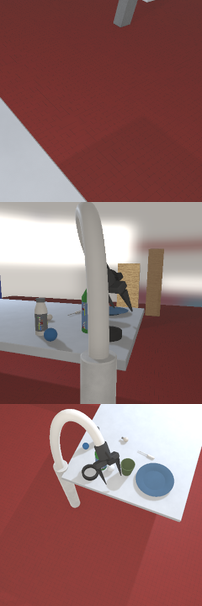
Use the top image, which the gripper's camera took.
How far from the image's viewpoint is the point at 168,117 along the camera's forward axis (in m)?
1.265

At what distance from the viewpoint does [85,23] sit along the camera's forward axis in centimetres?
193.0

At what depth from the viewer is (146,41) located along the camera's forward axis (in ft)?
6.119

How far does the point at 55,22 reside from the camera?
1862mm

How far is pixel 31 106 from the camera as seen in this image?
1.131 metres

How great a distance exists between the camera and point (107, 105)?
4.104 ft

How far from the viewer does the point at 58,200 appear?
0.186 meters

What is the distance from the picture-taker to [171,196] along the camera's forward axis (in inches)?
35.60
